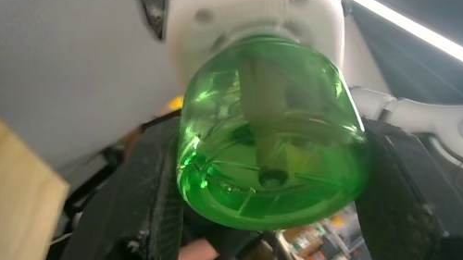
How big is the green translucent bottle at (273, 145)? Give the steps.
Actual span ≈ 4.4 cm
Opposite edges: (273, 36), (273, 229)
Span in the image = 229 - 36 = 193 px
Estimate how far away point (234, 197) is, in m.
0.080
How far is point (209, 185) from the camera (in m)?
0.078
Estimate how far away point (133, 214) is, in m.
0.061
